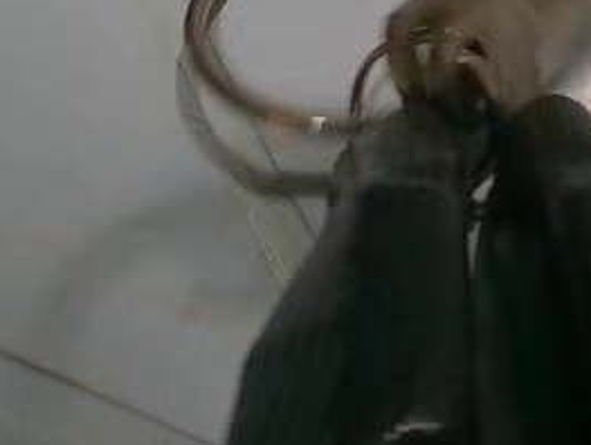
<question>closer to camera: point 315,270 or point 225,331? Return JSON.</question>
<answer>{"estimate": "point 315,270"}</answer>
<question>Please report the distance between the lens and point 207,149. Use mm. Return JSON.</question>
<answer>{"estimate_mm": 113}</answer>
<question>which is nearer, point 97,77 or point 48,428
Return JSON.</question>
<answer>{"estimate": "point 48,428"}</answer>
